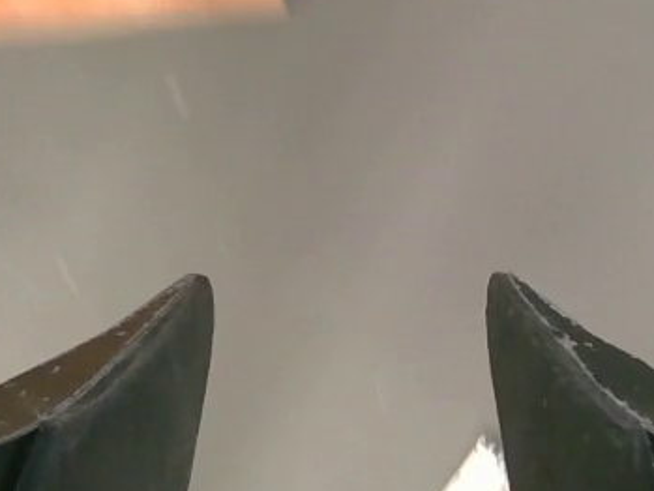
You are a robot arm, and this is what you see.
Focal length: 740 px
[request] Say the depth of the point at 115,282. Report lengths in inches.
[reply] 15.0 inches
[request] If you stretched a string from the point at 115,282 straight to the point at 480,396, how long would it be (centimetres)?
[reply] 19.4 centimetres
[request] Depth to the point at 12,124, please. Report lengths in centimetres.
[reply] 38.1 centimetres
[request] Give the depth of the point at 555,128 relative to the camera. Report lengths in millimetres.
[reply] 372 millimetres
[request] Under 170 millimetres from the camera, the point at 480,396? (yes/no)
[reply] no
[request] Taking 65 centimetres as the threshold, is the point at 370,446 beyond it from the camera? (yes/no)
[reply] no
